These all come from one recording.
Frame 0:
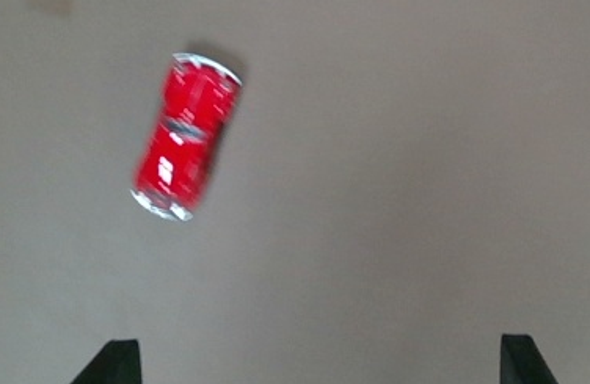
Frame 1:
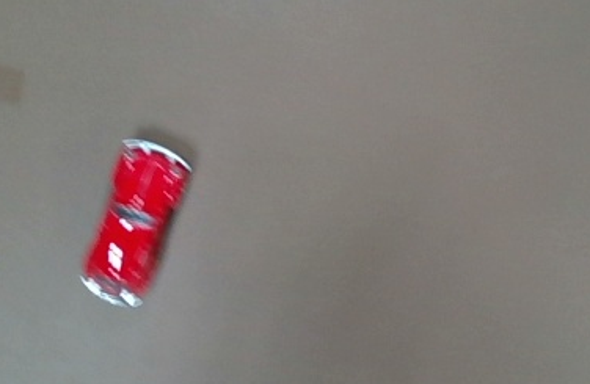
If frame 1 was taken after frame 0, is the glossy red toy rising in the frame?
no
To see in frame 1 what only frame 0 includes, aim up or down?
down
